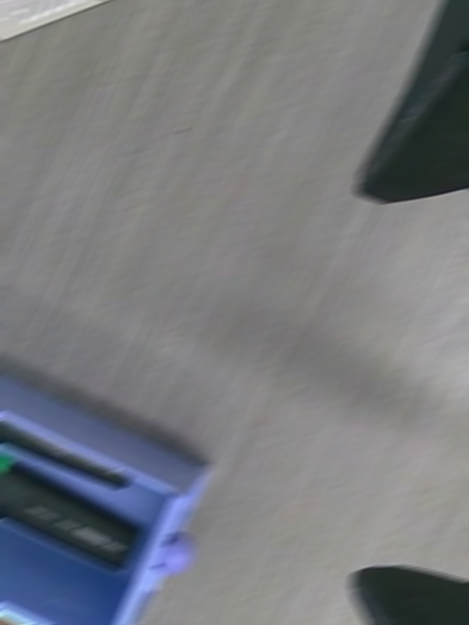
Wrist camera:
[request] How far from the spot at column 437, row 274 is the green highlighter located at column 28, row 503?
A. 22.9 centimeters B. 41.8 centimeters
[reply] A. 22.9 centimeters
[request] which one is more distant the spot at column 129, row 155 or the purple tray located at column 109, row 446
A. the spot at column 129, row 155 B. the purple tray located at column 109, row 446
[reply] A. the spot at column 129, row 155
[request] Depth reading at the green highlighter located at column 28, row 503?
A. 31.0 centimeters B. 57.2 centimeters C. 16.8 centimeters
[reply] A. 31.0 centimeters
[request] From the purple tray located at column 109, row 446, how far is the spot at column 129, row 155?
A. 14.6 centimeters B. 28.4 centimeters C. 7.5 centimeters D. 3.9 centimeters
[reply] A. 14.6 centimeters
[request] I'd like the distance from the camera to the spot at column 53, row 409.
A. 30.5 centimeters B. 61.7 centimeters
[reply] A. 30.5 centimeters
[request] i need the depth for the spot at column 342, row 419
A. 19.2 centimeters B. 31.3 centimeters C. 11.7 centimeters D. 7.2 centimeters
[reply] B. 31.3 centimeters
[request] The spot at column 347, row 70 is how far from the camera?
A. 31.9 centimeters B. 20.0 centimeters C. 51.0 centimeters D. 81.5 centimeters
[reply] A. 31.9 centimeters
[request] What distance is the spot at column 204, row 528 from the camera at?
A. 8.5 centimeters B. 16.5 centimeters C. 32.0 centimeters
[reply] C. 32.0 centimeters
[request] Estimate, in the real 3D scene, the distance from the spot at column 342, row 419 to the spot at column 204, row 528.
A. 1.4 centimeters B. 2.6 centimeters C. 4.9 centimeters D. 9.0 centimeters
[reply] D. 9.0 centimeters
